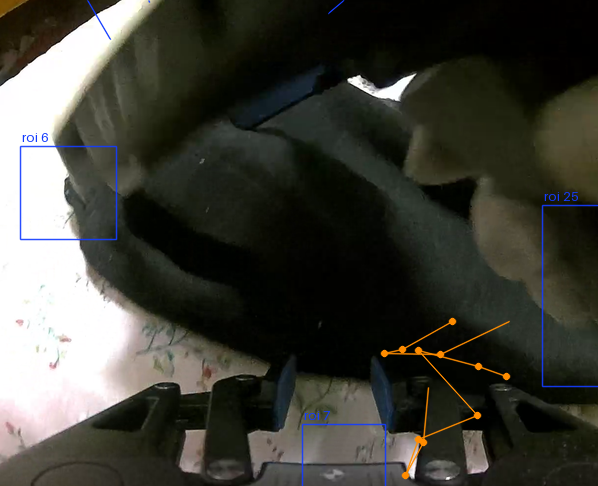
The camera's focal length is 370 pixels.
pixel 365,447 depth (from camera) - 154 millimetres
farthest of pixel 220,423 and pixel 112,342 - pixel 112,342
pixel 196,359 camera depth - 165 millimetres
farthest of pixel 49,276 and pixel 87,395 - pixel 49,276
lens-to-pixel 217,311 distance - 173 millimetres
